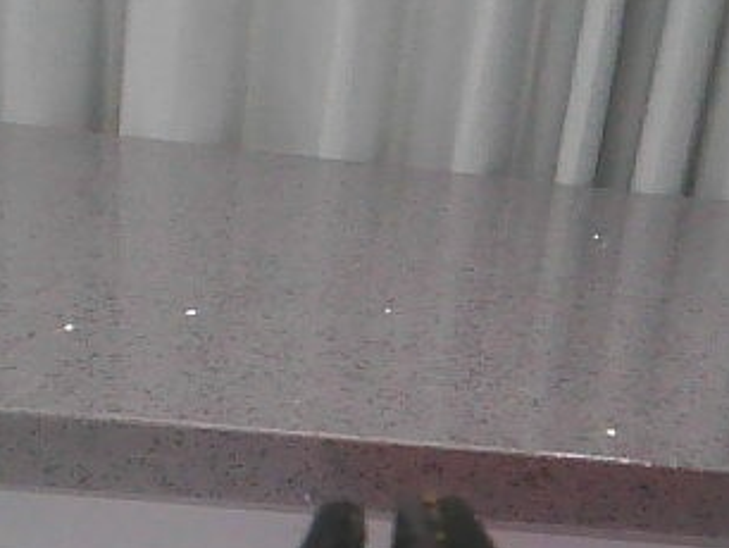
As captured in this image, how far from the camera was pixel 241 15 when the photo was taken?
3.890 feet

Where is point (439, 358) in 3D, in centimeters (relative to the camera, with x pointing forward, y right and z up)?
(68.8, 4.4, -5.0)

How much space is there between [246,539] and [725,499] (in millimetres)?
242

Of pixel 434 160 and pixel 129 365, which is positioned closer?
pixel 129 365

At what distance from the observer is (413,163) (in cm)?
123.7

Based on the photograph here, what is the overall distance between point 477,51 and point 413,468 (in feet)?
2.280

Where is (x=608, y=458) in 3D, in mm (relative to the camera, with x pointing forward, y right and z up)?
(577, 122, -92)

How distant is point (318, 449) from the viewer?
568 millimetres

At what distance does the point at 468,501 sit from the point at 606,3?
2.391 ft

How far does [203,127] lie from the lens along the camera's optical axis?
3.943 ft

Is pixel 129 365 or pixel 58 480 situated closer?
pixel 58 480

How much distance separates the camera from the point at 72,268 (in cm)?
77.1

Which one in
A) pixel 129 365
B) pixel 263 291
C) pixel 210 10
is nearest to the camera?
pixel 129 365

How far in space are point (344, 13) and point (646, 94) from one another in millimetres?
331

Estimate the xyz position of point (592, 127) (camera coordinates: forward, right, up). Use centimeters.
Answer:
(122.3, 23.8, 15.3)

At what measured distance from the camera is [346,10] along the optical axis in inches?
45.72

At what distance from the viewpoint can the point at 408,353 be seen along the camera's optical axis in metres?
0.687

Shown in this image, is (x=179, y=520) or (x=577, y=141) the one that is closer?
(x=179, y=520)

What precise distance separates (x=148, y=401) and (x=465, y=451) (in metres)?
0.159

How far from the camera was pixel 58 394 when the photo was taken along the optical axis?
0.581m

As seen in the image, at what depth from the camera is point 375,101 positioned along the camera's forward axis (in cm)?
121.2

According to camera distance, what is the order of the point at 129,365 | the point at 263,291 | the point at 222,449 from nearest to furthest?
the point at 222,449 → the point at 129,365 → the point at 263,291

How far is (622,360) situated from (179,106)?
0.622m
